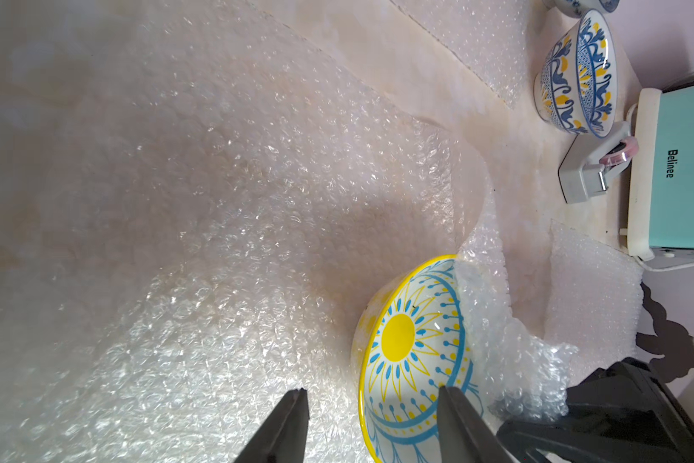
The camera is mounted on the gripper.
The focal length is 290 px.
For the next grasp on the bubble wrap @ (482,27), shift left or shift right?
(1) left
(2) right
2
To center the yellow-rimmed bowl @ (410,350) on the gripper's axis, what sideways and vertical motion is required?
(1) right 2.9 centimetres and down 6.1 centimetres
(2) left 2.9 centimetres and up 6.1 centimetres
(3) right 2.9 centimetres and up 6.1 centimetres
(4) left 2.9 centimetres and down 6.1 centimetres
1
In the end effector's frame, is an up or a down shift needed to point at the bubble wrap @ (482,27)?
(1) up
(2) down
1
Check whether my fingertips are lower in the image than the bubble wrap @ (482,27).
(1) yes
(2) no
1
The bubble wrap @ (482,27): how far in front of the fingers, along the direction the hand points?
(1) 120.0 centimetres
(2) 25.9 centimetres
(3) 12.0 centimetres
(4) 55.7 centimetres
2
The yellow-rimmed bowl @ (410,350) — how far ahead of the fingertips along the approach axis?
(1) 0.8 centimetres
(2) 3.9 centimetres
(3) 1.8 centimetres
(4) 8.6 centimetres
4
